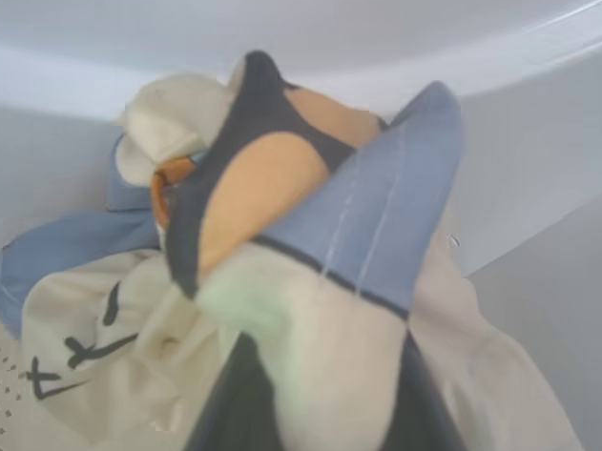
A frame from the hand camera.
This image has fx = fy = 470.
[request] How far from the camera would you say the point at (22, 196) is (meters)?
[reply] 0.239 meters
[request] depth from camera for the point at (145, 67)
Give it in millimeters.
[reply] 193 millimeters
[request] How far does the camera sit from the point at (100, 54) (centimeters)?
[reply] 18.6 centimeters
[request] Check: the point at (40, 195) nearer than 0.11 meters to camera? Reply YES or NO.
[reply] NO
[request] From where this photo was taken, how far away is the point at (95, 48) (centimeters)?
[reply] 18.3 centimeters
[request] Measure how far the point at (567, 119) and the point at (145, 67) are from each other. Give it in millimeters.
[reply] 199 millimeters
